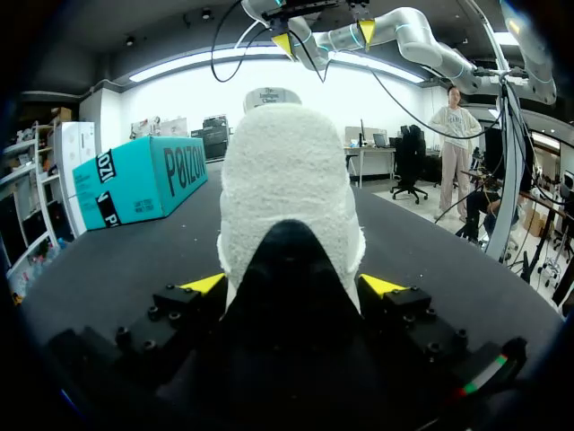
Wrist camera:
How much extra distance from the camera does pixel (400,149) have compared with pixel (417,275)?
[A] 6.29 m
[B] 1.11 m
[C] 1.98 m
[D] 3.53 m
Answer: [C] 1.98 m
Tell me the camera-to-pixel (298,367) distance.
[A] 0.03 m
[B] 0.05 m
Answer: [B] 0.05 m
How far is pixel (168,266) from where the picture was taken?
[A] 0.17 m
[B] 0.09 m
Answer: [A] 0.17 m
